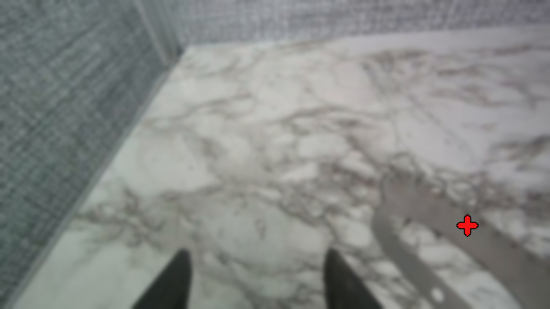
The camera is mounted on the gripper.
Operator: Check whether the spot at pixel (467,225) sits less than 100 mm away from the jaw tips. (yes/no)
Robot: No
